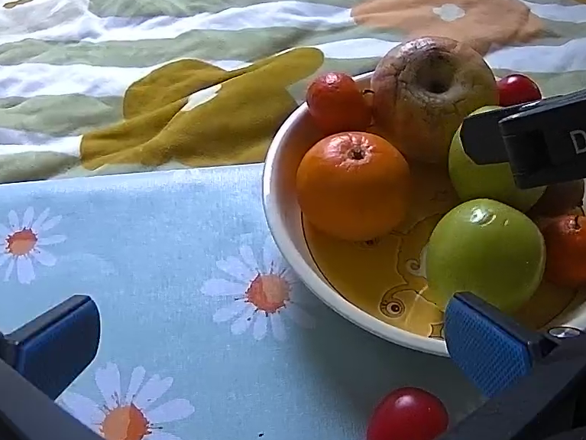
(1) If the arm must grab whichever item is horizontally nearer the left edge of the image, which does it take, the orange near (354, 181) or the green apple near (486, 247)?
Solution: the orange
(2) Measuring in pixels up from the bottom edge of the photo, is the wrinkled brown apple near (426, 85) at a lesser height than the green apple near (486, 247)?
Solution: no
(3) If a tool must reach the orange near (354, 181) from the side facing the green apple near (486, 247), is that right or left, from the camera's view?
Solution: right
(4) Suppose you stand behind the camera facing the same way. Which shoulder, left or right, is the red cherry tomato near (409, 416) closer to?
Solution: right
